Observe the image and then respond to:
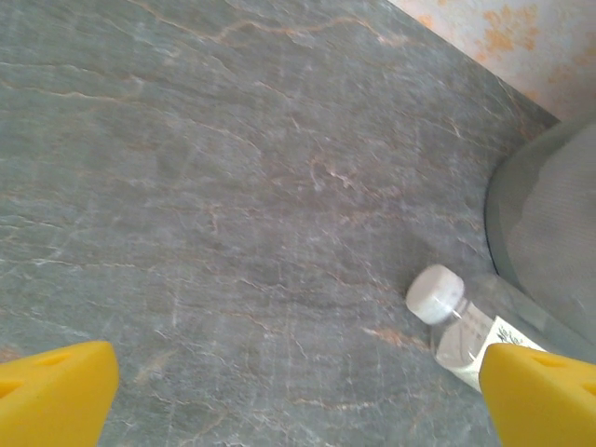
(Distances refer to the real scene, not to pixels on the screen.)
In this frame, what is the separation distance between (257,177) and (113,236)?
107 millimetres

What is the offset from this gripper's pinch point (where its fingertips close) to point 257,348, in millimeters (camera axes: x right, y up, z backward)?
(-25, -47, -146)

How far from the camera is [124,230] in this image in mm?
237

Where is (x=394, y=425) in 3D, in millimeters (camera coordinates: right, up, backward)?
(69, -138, -250)

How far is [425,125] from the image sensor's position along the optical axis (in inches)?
13.40

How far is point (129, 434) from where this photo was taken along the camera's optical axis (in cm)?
20.6

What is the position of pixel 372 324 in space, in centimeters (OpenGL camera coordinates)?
(5.8, -7.3, -26.7)

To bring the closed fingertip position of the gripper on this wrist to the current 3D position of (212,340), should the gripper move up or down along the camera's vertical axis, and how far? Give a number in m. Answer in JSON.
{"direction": "down", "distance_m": 0.039}

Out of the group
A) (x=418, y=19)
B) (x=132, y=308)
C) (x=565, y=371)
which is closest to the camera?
(x=565, y=371)

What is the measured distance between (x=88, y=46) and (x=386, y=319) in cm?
29.9

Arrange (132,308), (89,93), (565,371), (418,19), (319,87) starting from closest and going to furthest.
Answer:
(565,371) → (132,308) → (89,93) → (319,87) → (418,19)

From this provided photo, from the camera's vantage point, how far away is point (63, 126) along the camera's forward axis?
0.246 m

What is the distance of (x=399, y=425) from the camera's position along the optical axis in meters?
0.251

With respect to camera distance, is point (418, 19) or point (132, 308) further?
point (418, 19)

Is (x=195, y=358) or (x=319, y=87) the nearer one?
(x=195, y=358)

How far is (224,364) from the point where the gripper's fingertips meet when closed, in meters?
0.154

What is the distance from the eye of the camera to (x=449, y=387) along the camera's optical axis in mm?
270

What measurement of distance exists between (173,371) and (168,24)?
0.262 metres

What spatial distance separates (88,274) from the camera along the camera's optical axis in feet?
0.734

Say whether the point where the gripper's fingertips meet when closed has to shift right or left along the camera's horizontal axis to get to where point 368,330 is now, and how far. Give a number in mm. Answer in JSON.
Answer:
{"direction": "right", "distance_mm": 53}

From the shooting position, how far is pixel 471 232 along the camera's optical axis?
0.319 metres

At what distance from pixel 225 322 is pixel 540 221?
241mm

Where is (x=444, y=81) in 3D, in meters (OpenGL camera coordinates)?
(0.152, 0.144, -0.366)

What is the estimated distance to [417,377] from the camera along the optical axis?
0.265 metres

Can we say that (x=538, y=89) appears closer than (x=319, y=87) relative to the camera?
No

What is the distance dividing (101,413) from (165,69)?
0.258m

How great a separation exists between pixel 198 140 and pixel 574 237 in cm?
27.2
